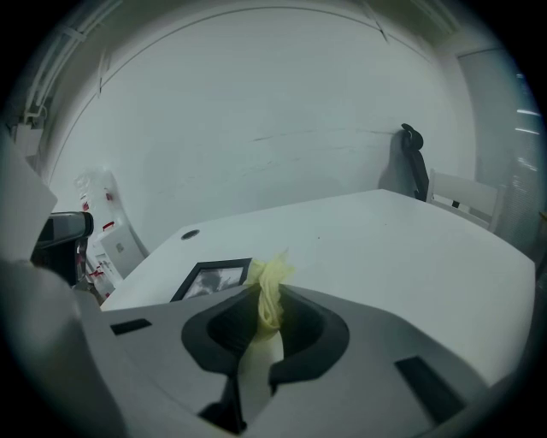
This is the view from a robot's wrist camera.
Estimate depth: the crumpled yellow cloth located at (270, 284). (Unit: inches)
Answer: 4 in
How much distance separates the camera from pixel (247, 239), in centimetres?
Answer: 31 cm
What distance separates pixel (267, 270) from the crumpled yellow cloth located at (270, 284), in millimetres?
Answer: 13 mm
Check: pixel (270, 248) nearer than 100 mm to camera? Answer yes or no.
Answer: No
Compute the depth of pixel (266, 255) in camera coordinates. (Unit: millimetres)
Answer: 241 mm
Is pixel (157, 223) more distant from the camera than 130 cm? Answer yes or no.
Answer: No
